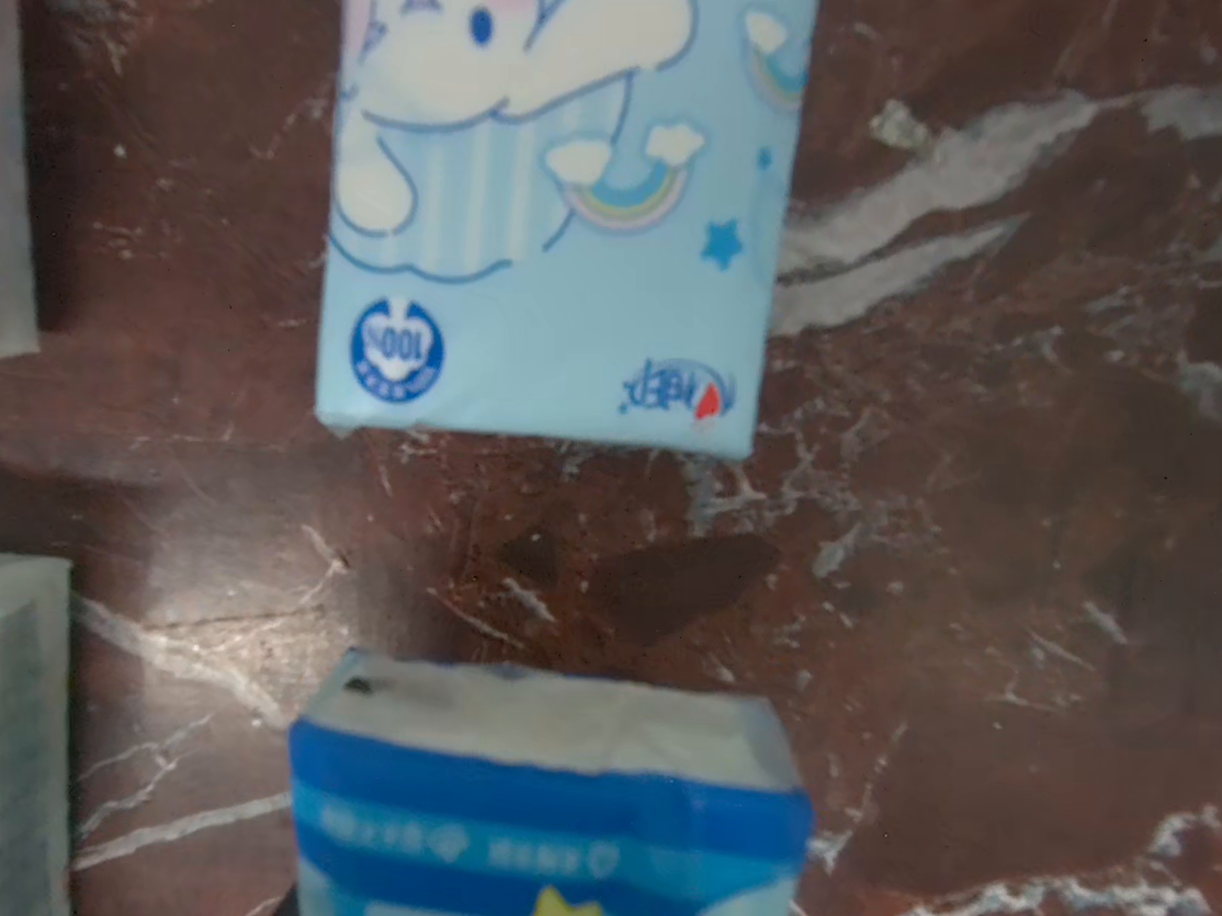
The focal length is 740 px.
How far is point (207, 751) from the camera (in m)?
0.12
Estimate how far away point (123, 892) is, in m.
0.13
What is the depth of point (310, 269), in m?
0.11
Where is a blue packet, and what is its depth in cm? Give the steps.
Location: (557, 835)
Endpoints: (300, 902), (789, 902)
Apparent span = 789 - 300 = 489 px
Real span ~ 4.6 cm
Depth = focal length * real span / apparent span = 740 * 4.6 / 489 = 7.0 cm
